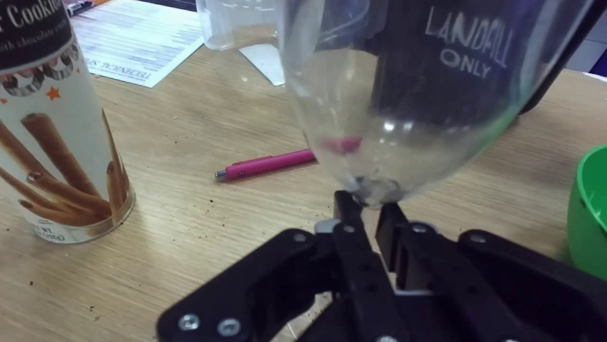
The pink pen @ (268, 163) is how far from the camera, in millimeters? 308 mm
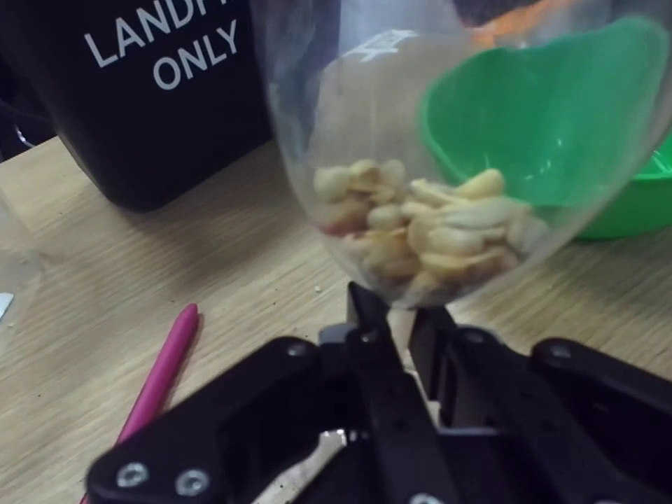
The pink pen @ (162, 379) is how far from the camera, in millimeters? 251 mm
